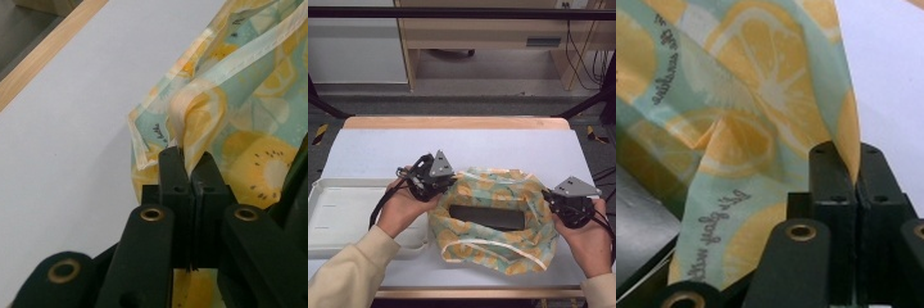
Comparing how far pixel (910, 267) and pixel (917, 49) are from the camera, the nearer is pixel (910, 267).
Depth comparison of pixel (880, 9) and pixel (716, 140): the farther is pixel (880, 9).
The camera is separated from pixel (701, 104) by 6 inches.
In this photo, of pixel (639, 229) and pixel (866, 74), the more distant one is pixel (866, 74).
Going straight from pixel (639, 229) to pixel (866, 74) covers 9 inches.
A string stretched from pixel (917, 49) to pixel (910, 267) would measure 12 inches.
